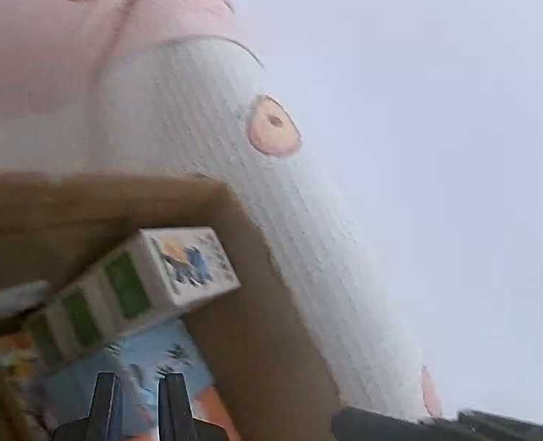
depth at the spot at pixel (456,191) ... 45.7 centimeters
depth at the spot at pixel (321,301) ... 36.0 centimeters
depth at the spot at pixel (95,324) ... 25.8 centimeters
